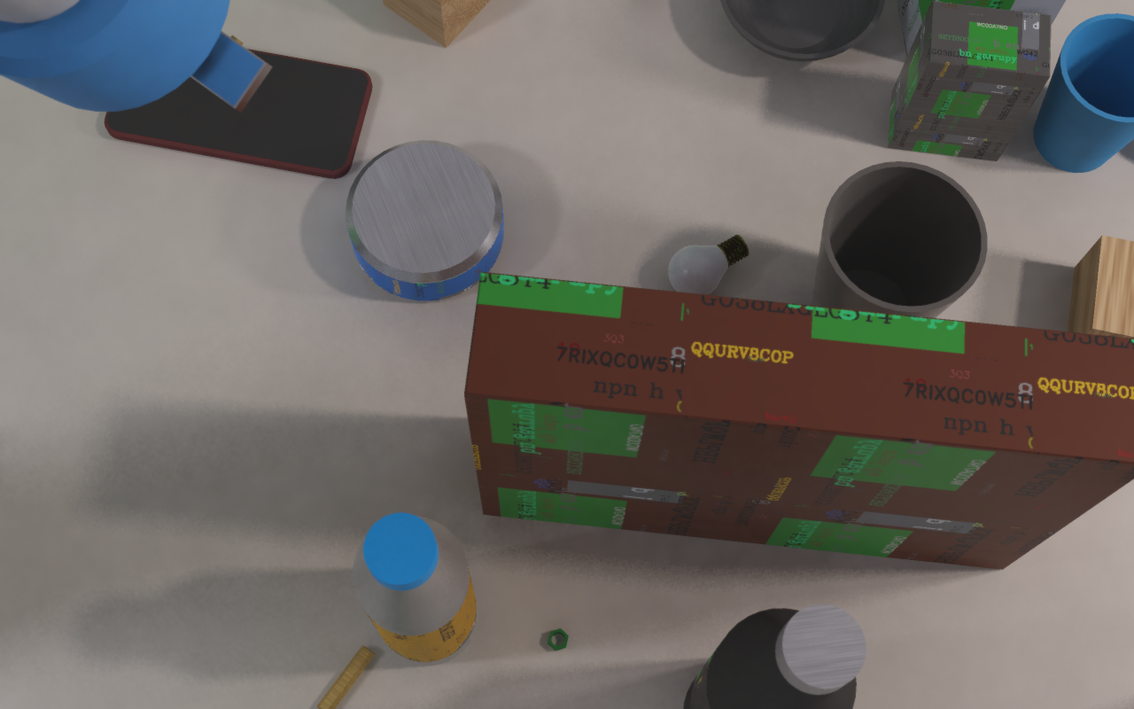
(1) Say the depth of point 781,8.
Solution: about 88.2cm
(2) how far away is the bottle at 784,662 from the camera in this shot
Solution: about 53.1cm
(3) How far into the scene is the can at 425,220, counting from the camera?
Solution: about 79.8cm
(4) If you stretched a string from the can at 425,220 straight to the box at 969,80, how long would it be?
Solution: about 29.6cm
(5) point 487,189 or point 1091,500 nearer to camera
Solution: point 1091,500
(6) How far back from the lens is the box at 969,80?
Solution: about 77.7cm
